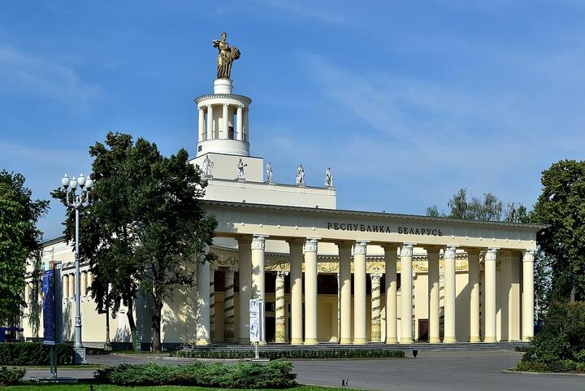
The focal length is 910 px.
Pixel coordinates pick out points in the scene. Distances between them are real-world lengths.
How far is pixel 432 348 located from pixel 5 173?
38.3m

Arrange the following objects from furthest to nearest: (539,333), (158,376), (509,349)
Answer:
(509,349) > (539,333) > (158,376)

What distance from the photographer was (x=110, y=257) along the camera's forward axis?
57.2 m

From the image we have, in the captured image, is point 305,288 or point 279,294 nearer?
point 305,288

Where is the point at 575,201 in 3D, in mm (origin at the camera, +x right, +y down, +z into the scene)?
(23274, 467, 74750)

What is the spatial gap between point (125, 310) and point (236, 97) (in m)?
20.4

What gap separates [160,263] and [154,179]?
5.37m

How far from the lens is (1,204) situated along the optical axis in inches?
1328

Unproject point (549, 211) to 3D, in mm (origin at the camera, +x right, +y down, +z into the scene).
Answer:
(21791, 1377, 77062)

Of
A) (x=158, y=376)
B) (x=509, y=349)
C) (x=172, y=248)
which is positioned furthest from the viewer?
(x=509, y=349)

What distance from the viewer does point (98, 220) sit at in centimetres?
5878

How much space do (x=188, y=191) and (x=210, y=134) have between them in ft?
67.2

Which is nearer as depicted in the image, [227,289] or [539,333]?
[539,333]

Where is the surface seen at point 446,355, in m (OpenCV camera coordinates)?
(10.31, 10.71, 60.88)

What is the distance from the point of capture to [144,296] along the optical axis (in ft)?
213

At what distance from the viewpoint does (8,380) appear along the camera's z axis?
2903 cm

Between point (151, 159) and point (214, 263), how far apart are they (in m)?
13.5

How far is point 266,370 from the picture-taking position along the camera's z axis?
94.1ft

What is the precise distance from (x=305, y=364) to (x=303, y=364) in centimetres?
16

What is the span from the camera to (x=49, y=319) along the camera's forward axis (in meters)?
31.6

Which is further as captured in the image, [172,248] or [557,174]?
[557,174]

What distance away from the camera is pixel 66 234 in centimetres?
6169

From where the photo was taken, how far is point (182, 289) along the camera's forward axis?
208ft
